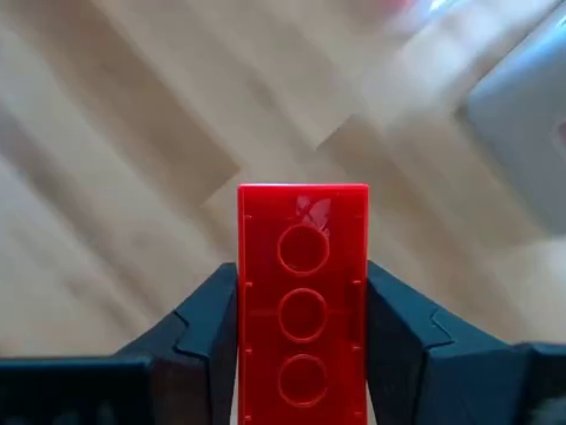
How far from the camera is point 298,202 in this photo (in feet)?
0.298

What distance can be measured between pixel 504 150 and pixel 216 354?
0.264 metres

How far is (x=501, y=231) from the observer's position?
26.0cm

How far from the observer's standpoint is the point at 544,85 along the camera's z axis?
0.219m

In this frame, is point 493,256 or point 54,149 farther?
point 493,256

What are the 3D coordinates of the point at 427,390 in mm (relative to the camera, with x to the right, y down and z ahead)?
(23, 29, 63)

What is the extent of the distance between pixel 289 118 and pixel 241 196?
0.145m

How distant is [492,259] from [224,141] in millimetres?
186

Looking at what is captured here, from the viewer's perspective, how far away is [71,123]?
0.614 ft

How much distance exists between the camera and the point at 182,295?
0.191 m

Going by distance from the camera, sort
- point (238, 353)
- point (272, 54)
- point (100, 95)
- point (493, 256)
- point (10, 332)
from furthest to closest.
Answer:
point (493, 256) > point (272, 54) > point (100, 95) > point (10, 332) > point (238, 353)

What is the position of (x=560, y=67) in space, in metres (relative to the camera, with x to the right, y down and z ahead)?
(0.144, -0.075, 0.208)

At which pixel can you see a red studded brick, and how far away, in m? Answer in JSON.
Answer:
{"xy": [302, 294], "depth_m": 0.089}

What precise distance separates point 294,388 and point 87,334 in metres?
0.130

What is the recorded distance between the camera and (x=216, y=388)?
7.3cm

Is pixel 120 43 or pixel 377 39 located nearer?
pixel 120 43

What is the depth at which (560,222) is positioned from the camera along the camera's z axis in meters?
0.276

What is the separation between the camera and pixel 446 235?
0.246 metres
